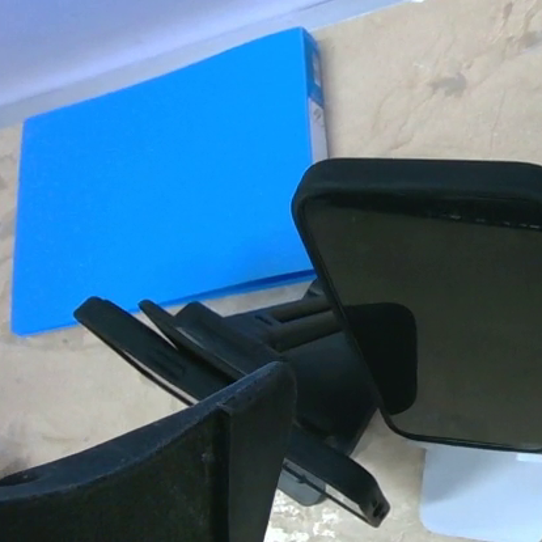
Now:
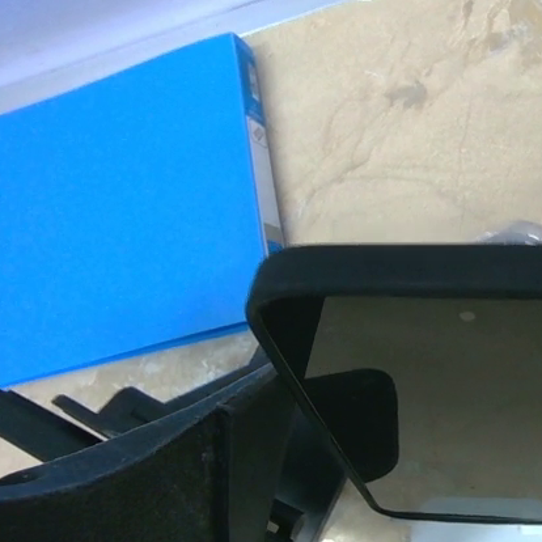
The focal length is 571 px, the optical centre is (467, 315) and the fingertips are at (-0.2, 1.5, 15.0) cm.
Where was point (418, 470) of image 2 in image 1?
[433, 398]
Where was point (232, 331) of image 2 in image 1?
[282, 284]
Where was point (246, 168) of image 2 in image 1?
[305, 142]
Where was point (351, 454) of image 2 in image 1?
[378, 382]
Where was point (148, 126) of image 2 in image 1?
[226, 105]
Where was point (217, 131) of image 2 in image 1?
[283, 110]
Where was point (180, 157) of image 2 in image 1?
[250, 132]
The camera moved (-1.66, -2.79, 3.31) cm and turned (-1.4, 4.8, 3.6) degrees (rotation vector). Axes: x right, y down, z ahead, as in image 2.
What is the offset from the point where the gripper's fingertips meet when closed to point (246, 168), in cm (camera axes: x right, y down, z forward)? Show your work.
In image 1: (305, 142)
Lens distortion: small
Corrected for the turn = (305, 142) rotated by (1.4, -4.8, -3.6) degrees = (239, 134)
Disparity in y = 134 - 168 = -34 px
Pixels from centre = 134 - 315 = -181 px
Depth = (focal length * move down - pixels from centre * move ahead) / disparity = (571 * (-2.79) - (-181) * 3.31) / (-34) = (-1593.09 - (-599.11)) / (-34) = -993.98 / (-34) = 29.2 cm
Right of the camera = (x - centre x) * depth / focal length = (246 - 467) * 29.2 / 571 = -11.3 cm
Down from the camera = (y - centre y) * depth / focal length = (168 - 315) * 29.2 / 571 = -7.5 cm
From the fingertips = (right, down, depth) - fingertips = (-11.3, -7.5, 29.2) - (-0.2, 1.5, 15.0) = (-11.1, -9.0, 14.2) cm
Between the fingers? no
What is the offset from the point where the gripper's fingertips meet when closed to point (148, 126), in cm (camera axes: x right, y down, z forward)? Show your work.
In image 1: (226, 105)
Lens distortion: small
Corrected for the turn = (226, 105) rotated by (1.4, -4.8, -3.6) degrees = (151, 98)
Disparity in y = 98 - 126 = -28 px
Pixels from centre = 98 - 315 = -217 px
Depth = (focal length * move down - pixels from centre * move ahead) / disparity = (571 * (-2.79) - (-217) * 3.31) / (-28) = (-1593.09 - (-718.27)) / (-28) = -874.82 / (-28) = 31.2 cm
Right of the camera ≈ -17.7 cm
Down from the camera ≈ -10.5 cm
From the fingertips = (right, down, depth) - fingertips = (-17.7, -10.5, 31.2) - (-0.2, 1.5, 15.0) = (-17.5, -12.0, 16.2) cm
Between the fingers? no
